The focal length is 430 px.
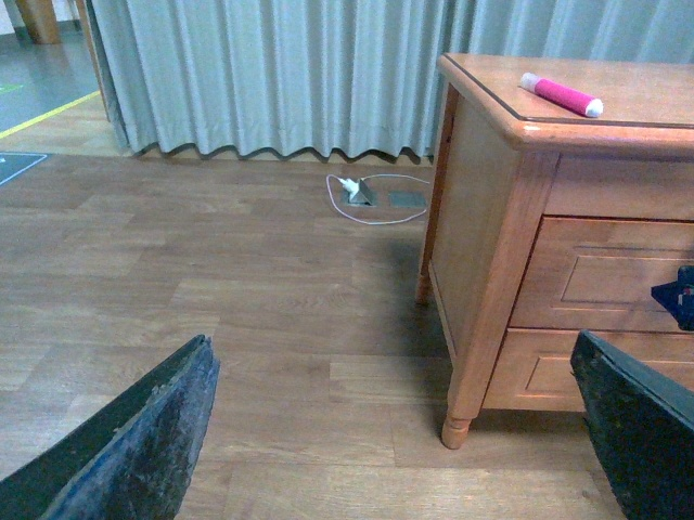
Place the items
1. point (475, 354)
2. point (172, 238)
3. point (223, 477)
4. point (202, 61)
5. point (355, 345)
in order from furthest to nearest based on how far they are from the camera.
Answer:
point (202, 61) → point (172, 238) → point (355, 345) → point (223, 477) → point (475, 354)

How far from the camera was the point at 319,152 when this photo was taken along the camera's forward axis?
1.691 meters

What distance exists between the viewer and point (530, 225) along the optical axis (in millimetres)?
430

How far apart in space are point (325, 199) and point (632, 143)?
43.56 inches

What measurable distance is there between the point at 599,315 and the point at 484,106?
0.275 meters

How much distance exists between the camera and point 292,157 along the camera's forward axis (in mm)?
1716

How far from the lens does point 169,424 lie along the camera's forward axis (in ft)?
0.261

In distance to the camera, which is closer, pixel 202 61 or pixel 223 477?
pixel 223 477

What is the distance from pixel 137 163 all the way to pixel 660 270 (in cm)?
167.8

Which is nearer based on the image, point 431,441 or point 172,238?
point 431,441

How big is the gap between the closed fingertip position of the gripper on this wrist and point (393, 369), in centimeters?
74.5

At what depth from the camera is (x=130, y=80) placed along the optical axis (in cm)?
151.7

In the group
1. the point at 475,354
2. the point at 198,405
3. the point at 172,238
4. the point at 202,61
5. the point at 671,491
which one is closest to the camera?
the point at 671,491

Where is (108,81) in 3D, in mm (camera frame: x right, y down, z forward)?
(-840, -654, 1517)

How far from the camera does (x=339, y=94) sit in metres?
1.575

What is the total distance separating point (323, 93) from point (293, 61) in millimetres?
149

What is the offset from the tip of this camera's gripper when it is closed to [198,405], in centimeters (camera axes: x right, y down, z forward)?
(-4.1, 0.9, -0.9)

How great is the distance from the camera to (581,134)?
36.8 centimetres

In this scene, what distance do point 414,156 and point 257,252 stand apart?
3.020 feet

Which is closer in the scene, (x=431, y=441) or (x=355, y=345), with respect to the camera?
(x=431, y=441)

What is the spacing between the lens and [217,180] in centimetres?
151.6

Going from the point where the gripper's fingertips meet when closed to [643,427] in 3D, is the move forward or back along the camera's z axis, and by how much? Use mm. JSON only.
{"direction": "back", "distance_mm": 24}

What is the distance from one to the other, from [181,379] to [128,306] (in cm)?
97.9

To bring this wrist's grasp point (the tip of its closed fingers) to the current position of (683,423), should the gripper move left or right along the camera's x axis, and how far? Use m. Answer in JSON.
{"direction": "right", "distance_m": 0.045}

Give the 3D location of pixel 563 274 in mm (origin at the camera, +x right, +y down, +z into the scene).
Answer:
(236, 9, 468)

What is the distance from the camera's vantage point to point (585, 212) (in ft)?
1.386

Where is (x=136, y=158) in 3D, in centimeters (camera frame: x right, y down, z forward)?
(-81.4, -41.7, 166.5)
